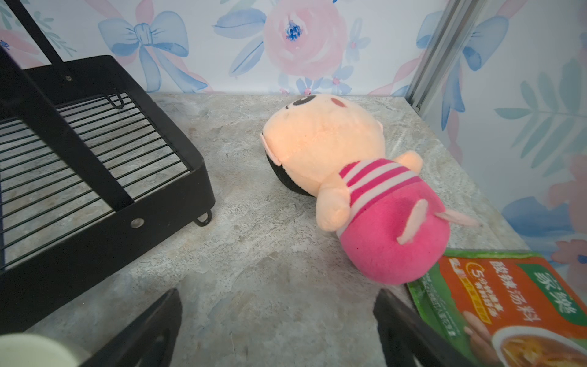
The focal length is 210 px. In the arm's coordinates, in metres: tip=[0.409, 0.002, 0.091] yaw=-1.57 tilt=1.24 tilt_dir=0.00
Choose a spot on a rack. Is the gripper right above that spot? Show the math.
Rack: at (127, 242)
Where the gripper would land: (278, 337)
Gap right in the picture ≈ -0.114 m
Gap up in the picture ≈ 0.047 m
Picture right, in the arm's axes = (cos(yaw), sin(yaw)) = (cos(-1.57), sin(-1.57)) = (0.001, -1.000)
Picture up, in the arm's axes = (-sin(yaw), cos(yaw)) = (1.000, 0.001)
Move = gap right × picture right + gap up × picture up = -0.114 × (0.001, -1.000) + 0.047 × (1.000, 0.001) = (0.047, 0.114) m
Goal = tip + move = (0.409, 0.002) + (0.047, 0.114) = (0.456, 0.116) m
Distance to move = √(0.047² + 0.114²) = 0.123 m
Lined up (within 0.02 m)? 0.123 ≥ 0.02, so no
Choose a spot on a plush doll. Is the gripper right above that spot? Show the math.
Plush doll: at (334, 152)
Where the gripper would land: (278, 337)
Gap right in the picture ≈ 0.042 m
Gap up in the picture ≈ 0.107 m
Picture right, in the arm's axes = (cos(yaw), sin(yaw)) = (cos(-1.57), sin(-1.57)) = (0.001, -1.000)
Picture up, in the arm's axes = (-sin(yaw), cos(yaw)) = (1.000, 0.001)
Move = gap right × picture right + gap up × picture up = 0.042 × (0.001, -1.000) + 0.107 × (1.000, 0.001) = (0.107, -0.042) m
Goal = tip + move = (0.409, 0.002) + (0.107, -0.042) = (0.516, -0.040) m
Distance to move = √(0.107² + (-0.042)²) = 0.115 m
Lined up (within 0.02 m)? 0.115 ≥ 0.02, so no
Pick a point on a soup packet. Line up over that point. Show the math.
Soup packet: at (508, 302)
Where the gripper would land: (278, 337)
Gap right in the picture ≈ 0.183 m
Gap up in the picture ≈ 0.024 m
Picture right, in the arm's axes = (cos(yaw), sin(yaw)) = (cos(-1.57), sin(-1.57)) = (0.001, -1.000)
Picture up, in the arm's axes = (-sin(yaw), cos(yaw)) = (1.000, 0.001)
Move = gap right × picture right + gap up × picture up = 0.183 × (0.001, -1.000) + 0.024 × (1.000, 0.001) = (0.024, -0.183) m
Goal = tip + move = (0.409, 0.002) + (0.024, -0.183) = (0.433, -0.181) m
Distance to move = √(0.024² + (-0.183)²) = 0.185 m
Lined up before moving (within 0.02 m)? 0.185 ≥ 0.02, so no
